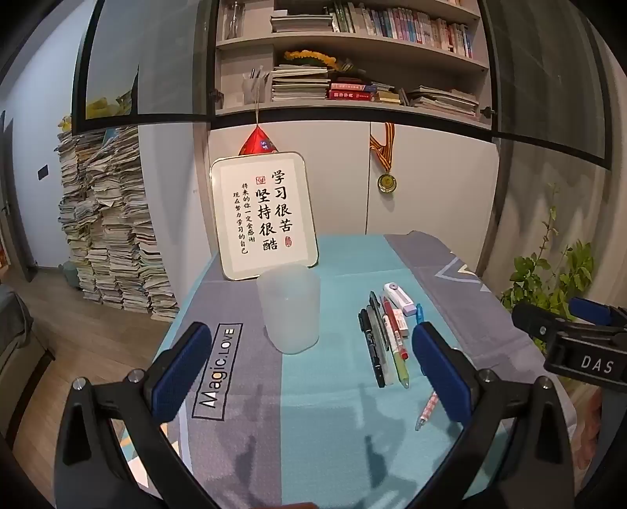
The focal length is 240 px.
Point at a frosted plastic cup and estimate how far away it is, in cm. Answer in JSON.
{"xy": [288, 289], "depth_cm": 30.4}
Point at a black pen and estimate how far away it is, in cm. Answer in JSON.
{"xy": [364, 322], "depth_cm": 33.7}
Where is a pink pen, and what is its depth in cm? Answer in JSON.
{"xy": [430, 405], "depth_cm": 20.5}
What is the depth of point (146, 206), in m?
0.771
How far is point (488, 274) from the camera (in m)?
0.887
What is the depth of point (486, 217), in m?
0.782
